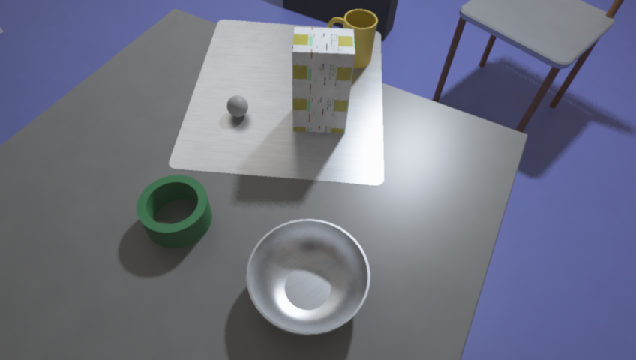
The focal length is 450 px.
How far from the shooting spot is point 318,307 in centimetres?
62.4

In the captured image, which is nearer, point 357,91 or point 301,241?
point 301,241

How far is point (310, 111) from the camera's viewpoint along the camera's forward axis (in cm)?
78.2

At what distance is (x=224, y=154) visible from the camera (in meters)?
0.785

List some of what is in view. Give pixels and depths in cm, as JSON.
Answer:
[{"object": "ball", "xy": [237, 106], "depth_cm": 81.1}, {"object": "bowl", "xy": [308, 277], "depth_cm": 65.1}, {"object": "box", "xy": [322, 79], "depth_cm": 72.4}, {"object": "mug", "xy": [360, 34], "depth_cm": 87.3}]

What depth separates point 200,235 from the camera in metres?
0.680

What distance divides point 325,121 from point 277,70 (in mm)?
200

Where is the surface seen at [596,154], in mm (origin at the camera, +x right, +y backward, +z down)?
(1161, -1858, -105)

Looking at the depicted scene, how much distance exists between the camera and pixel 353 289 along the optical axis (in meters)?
0.624

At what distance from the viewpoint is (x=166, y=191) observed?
700 mm

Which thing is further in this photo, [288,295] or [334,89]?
[334,89]

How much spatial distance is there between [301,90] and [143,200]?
0.998 ft

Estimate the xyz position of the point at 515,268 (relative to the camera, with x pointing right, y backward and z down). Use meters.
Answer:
(0.678, -1.530, 0.305)

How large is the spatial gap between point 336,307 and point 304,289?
2.09 inches

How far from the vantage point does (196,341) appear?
1.948ft

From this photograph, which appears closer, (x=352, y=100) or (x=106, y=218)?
(x=106, y=218)

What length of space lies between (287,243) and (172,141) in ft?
1.000

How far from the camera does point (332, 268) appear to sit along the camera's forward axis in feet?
2.157
